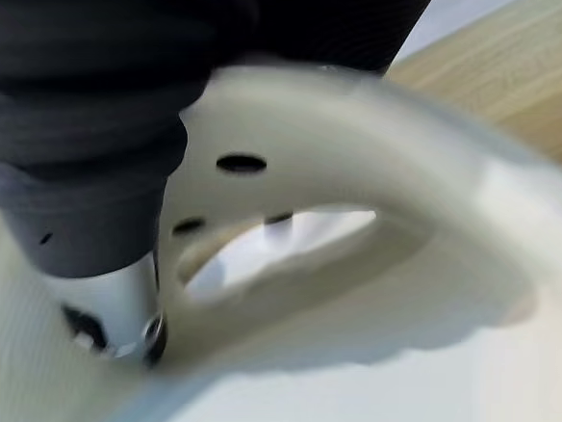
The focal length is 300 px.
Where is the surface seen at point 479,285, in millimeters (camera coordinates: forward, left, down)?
(102, -63, 24)

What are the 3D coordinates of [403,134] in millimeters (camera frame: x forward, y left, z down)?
(84, -33, -20)

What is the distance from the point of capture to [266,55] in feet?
0.275

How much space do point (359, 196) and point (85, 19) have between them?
0.295 ft

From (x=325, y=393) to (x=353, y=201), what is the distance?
6.4 cm

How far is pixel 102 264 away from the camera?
0.070 m

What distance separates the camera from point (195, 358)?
108 millimetres

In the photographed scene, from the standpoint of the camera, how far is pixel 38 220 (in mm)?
58

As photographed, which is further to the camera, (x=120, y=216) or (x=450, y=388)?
(x=450, y=388)

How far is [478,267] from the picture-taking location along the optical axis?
10.4cm

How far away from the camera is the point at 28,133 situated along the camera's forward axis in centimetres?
4.7

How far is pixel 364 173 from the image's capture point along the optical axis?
0.097 metres

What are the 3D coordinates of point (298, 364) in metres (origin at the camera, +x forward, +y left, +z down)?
(0.102, -0.006, 0.052)

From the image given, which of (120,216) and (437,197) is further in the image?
(437,197)

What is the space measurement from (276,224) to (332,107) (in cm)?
7.9

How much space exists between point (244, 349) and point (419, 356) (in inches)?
2.26

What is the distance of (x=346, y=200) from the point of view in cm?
11.4

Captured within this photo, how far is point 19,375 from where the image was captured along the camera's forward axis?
78 millimetres

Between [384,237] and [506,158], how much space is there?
1.88 inches

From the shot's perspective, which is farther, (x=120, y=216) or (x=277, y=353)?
(x=277, y=353)
